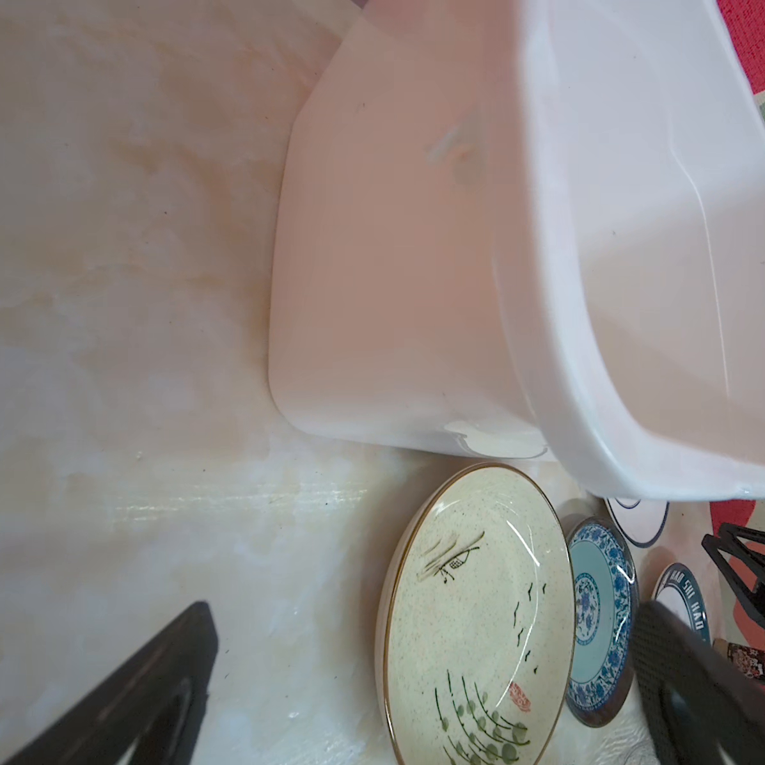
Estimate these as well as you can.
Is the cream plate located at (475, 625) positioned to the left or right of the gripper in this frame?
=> Right.
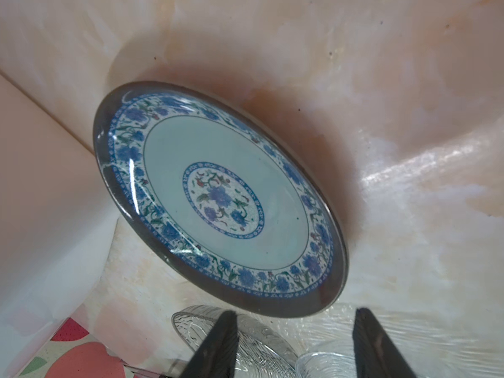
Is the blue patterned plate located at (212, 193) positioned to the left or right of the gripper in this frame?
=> Left.
